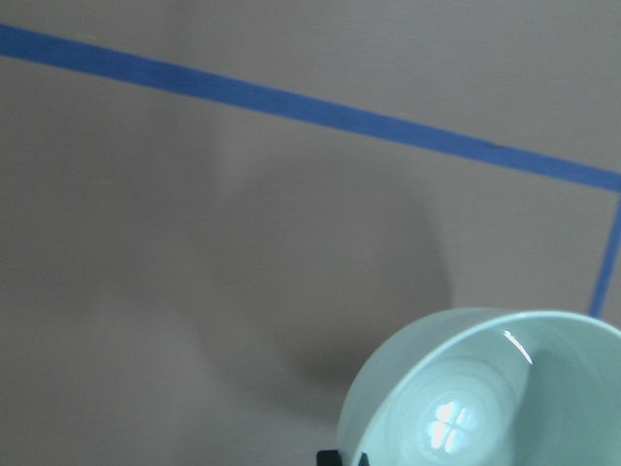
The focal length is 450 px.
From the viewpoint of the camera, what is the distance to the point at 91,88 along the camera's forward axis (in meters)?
0.154

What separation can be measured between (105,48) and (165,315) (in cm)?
9.8

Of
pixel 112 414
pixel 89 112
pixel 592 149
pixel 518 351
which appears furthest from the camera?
pixel 592 149

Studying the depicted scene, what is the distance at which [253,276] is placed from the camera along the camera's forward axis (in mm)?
182

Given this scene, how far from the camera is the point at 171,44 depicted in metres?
0.159

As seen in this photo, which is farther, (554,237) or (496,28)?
(554,237)

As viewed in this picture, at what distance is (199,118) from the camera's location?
0.544 ft

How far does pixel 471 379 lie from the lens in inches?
7.72

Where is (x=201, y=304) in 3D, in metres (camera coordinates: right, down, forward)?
(-0.043, 0.027, 0.178)

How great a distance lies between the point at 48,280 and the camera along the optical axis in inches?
6.34

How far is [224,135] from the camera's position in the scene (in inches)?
6.66

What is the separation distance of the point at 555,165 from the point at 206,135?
162 mm

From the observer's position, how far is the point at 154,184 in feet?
0.544

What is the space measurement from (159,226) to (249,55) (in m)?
0.072

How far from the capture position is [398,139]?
189mm

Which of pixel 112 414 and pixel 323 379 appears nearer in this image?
pixel 112 414

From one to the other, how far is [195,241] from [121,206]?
0.029 meters

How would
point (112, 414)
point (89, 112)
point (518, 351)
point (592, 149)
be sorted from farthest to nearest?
point (592, 149), point (518, 351), point (112, 414), point (89, 112)

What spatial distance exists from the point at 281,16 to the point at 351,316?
12.4cm

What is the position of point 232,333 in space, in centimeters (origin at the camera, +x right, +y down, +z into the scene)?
(-3.2, 4.0, 18.3)

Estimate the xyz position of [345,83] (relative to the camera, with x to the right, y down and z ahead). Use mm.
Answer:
(14, -60, 179)

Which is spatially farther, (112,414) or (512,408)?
(512,408)

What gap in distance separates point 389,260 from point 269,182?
6.4 centimetres
